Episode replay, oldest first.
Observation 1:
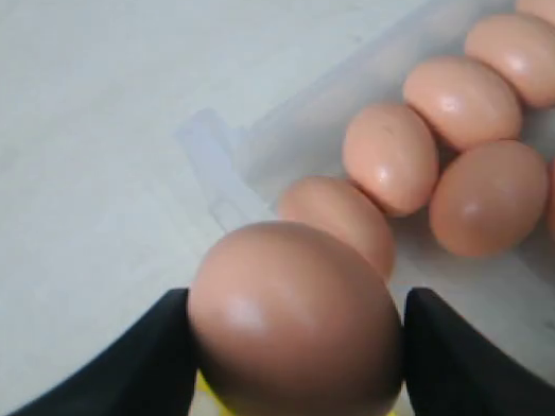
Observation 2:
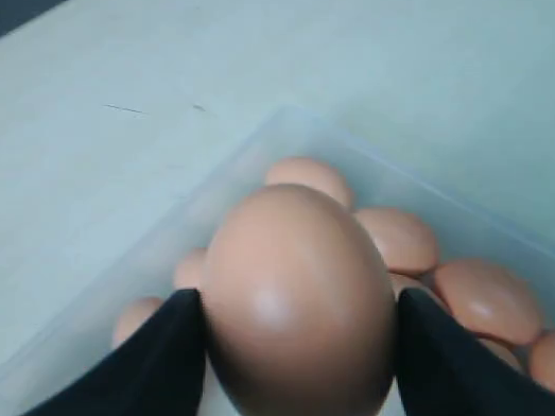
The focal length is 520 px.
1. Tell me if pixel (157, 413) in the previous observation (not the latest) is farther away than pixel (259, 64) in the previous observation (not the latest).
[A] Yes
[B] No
[B] No
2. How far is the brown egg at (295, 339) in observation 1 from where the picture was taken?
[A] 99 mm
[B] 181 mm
[A] 99 mm
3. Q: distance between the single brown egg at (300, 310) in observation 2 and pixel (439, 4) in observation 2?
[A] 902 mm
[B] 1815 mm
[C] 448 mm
[C] 448 mm
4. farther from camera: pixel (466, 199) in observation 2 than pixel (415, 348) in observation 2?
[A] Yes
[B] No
[A] Yes
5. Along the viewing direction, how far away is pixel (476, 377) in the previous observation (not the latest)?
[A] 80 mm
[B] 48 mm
[A] 80 mm
